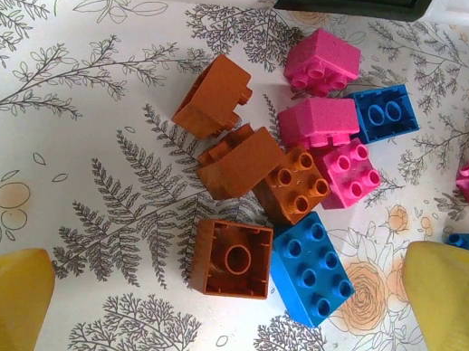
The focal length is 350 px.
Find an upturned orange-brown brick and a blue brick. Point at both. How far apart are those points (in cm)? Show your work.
Upturned orange-brown brick: at (234, 256), depth ≈ 16.5 cm
Blue brick: at (312, 268), depth ≈ 17.6 cm
Gap across the image ≈ 4.1 cm
Depth gap = 17.6 - 16.5 = 1.1 cm
Total distance = √(gap across the image² + depth gap²) = √(4.1² + 1.1²) = 4.2 cm
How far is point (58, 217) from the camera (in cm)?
15.4
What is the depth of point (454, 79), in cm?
29.2
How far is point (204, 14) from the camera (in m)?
0.208
